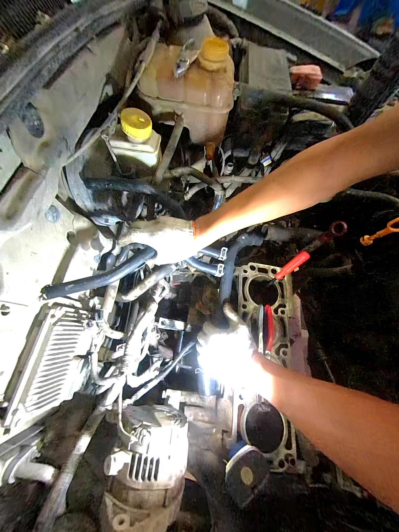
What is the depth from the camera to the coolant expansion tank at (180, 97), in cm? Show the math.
Edge pixels: (209, 36), (209, 160)
True size across the line of sight ≈ 26.6 cm
Apparent size = 160 - 36 = 124 px
Focal length ≈ 180 px
Depth = focal length × true size / apparent size = 180 × 26.6 / 124 = 38.6 cm
